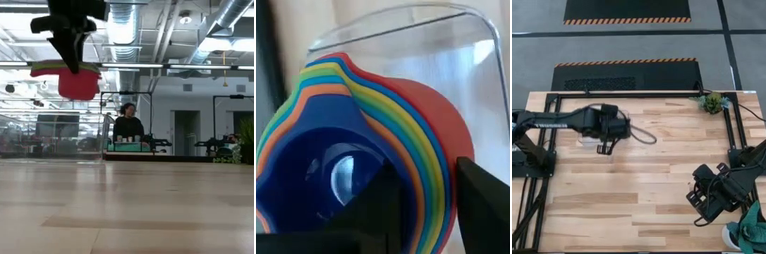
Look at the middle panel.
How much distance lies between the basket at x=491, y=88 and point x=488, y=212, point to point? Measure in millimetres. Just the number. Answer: 222
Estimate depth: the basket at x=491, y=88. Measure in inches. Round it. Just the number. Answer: 11
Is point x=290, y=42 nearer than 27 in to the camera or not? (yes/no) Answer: yes
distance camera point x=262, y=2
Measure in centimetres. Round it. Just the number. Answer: 38
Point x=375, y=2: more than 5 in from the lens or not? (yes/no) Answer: yes
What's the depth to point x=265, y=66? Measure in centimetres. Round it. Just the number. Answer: 39
